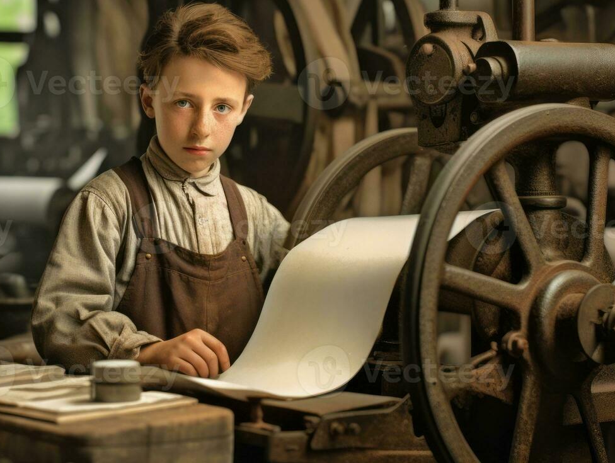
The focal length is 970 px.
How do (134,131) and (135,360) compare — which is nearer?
(135,360)

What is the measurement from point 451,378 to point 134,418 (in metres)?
0.46

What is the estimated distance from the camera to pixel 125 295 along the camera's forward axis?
174cm

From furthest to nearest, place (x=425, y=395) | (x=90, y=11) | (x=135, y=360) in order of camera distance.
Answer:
(x=90, y=11)
(x=135, y=360)
(x=425, y=395)

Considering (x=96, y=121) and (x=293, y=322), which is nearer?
(x=293, y=322)

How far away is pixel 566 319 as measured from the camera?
147 cm

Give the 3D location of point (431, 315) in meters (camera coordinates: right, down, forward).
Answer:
(0.17, 0.12, 1.33)

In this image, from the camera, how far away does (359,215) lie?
9.55 ft

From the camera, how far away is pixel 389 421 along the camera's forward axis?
1.42 m

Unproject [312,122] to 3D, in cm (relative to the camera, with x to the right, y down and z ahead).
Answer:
(1, -32, 287)

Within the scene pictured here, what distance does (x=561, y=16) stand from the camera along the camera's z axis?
10.7 feet

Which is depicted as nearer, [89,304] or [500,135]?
[500,135]

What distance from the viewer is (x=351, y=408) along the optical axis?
1412 millimetres

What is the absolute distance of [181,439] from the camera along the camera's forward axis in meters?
1.27

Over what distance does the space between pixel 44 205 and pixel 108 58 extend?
18.3 inches

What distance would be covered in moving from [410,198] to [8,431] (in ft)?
3.29

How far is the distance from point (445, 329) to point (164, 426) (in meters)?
2.15

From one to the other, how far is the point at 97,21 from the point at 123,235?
1.24m

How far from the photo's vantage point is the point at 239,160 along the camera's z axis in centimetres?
289

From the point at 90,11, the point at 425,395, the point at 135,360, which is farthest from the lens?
the point at 90,11

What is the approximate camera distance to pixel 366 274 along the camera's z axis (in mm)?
1644

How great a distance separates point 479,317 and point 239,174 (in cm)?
145

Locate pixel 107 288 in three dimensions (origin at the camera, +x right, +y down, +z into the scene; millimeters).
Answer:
(-350, 99, 1695)
